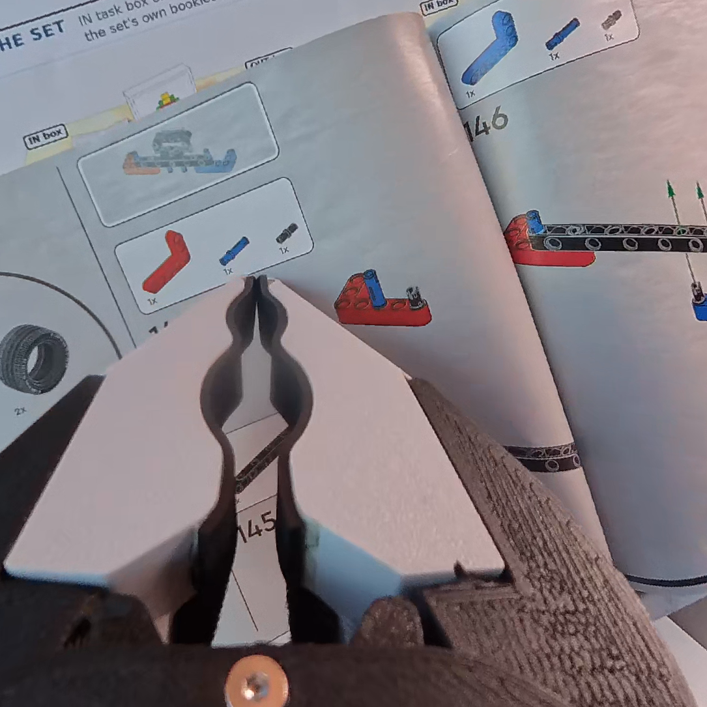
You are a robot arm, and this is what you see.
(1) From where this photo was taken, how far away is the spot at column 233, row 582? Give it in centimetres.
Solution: I'd say 16.3 cm.
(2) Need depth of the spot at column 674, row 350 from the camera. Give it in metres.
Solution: Approximately 0.177 m.
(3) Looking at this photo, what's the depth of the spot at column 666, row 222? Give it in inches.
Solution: Depth: 6.8 in.
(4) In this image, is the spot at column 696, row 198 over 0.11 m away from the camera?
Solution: Yes.
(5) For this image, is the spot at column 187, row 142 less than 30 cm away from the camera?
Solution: Yes.
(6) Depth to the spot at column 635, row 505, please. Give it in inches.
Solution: The depth is 7.4 in.
